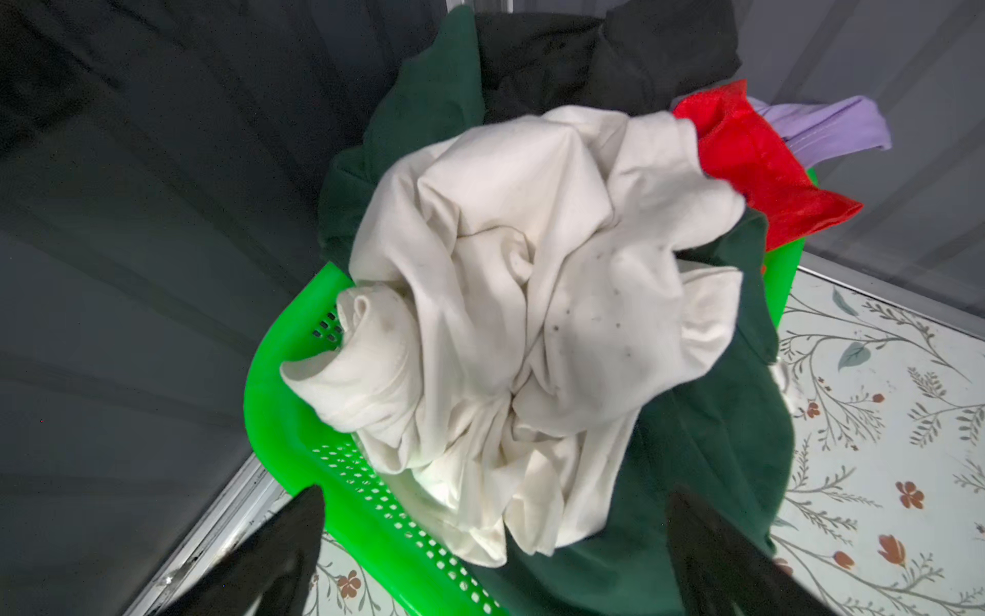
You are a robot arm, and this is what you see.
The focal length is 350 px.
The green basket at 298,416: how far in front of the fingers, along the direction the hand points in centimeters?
About 10.0 centimeters, forward only.
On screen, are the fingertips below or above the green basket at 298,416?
The fingertips appear below the green basket at 298,416 in the picture.
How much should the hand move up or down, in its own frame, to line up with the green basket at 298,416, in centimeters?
Go 6.1 centimeters down.
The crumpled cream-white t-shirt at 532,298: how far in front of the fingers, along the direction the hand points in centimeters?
About 10.3 centimeters, forward only.
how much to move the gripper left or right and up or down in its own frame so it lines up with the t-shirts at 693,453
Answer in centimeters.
Move 8.7 centimeters right and 3.1 centimeters down.
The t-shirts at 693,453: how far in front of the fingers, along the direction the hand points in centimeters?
About 4.4 centimeters, forward only.
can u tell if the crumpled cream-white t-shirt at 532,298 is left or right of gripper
Looks like right.
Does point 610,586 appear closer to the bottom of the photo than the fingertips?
Yes.
